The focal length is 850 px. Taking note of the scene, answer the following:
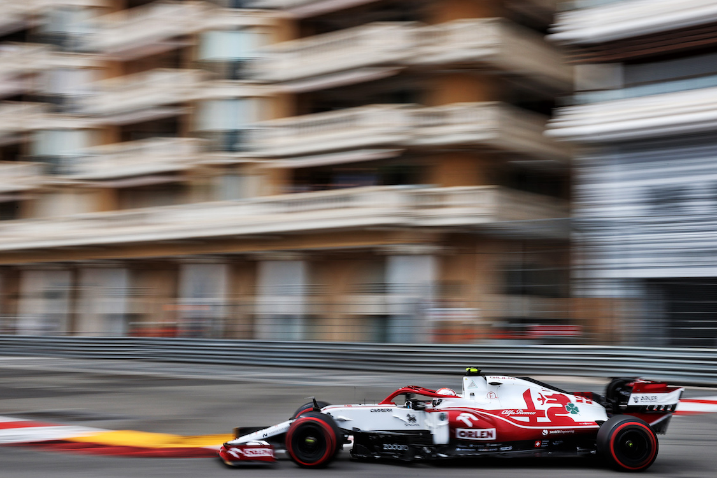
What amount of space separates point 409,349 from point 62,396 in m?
6.89

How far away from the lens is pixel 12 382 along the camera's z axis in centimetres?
1516

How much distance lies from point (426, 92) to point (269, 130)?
4907 mm

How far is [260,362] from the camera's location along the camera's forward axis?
19.1 m

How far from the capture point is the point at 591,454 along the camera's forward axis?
708 centimetres

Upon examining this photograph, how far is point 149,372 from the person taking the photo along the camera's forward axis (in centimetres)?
1754

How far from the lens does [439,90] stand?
21.2 m

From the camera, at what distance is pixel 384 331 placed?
65.2 ft

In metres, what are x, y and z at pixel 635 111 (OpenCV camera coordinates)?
(5.48, -2.53, 16.78)

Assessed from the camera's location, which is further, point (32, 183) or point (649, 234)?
point (32, 183)

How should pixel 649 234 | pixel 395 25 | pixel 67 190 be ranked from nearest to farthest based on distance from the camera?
pixel 649 234, pixel 395 25, pixel 67 190

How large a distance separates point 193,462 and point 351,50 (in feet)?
53.7

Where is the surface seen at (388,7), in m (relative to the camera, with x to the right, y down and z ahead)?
(0.78, -6.11, 22.47)

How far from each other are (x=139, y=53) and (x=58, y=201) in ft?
19.9

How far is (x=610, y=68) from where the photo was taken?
1776 cm

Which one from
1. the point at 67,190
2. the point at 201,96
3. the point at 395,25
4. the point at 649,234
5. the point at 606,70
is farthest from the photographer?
the point at 67,190

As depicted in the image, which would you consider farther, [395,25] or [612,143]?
[395,25]

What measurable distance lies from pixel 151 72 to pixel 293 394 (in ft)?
57.2

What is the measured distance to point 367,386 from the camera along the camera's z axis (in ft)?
46.0

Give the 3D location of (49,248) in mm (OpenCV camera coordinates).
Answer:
(-10468, 334, 28917)

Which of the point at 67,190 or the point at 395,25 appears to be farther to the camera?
the point at 67,190

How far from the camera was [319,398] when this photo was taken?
12.1 m

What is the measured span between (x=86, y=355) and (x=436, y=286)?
9.50m
